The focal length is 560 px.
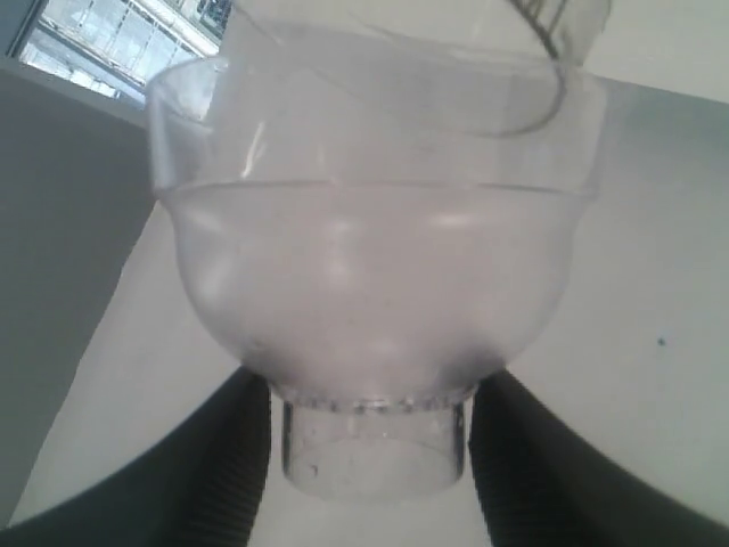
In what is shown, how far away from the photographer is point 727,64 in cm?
36.3

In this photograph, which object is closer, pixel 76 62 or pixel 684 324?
pixel 684 324

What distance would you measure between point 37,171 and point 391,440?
90.9cm

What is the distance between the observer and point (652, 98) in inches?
16.78

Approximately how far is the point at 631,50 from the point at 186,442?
1.349 ft

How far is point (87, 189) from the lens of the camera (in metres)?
0.798

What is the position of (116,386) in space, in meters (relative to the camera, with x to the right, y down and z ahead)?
(-0.253, 0.142, 0.580)

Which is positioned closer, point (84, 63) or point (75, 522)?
point (75, 522)

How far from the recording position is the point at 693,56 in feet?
1.212

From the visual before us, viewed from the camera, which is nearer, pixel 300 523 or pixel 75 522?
pixel 75 522

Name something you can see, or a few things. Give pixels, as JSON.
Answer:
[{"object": "clear dome lid", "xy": [376, 286]}]

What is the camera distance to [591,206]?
0.425 meters

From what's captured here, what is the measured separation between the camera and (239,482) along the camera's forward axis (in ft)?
0.310

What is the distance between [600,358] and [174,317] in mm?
400

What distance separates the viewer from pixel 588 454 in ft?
0.272

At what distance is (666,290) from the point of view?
38.9cm

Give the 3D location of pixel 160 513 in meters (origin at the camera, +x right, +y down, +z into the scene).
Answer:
(-0.024, 0.031, 0.066)

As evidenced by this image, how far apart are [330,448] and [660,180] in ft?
1.267
